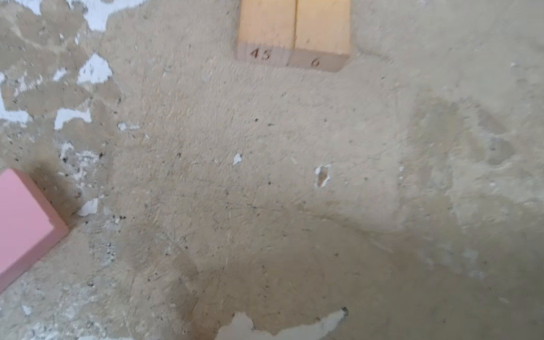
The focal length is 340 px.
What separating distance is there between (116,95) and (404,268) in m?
0.142

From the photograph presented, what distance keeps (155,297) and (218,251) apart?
0.030m

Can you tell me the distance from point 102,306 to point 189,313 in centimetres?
3.4

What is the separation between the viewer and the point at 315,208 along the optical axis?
151 mm

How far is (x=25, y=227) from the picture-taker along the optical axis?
0.366ft

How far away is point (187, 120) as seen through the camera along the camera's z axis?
14.9cm

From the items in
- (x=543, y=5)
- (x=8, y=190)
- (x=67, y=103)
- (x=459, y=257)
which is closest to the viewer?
(x=8, y=190)

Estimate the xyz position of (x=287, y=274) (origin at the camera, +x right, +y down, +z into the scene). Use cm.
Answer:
(0.5, 4.0, 14.2)

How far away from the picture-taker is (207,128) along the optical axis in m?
0.150

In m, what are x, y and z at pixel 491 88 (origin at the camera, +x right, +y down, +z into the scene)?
(0.103, -0.036, 0.184)

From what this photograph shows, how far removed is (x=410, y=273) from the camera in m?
0.153

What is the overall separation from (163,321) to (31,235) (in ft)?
0.190

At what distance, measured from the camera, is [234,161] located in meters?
0.149

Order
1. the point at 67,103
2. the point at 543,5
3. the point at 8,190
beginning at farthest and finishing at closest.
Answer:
the point at 543,5
the point at 67,103
the point at 8,190

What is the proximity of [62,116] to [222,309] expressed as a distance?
0.337 ft

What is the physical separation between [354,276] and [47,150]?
13.8 cm

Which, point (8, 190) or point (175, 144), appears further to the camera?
point (175, 144)

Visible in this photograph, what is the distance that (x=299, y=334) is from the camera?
0.138m

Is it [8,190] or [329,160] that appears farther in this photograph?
[329,160]

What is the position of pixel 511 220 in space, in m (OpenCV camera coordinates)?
(0.103, 0.021, 0.169)

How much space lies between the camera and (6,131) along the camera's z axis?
5.15 inches

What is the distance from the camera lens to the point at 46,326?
0.386ft
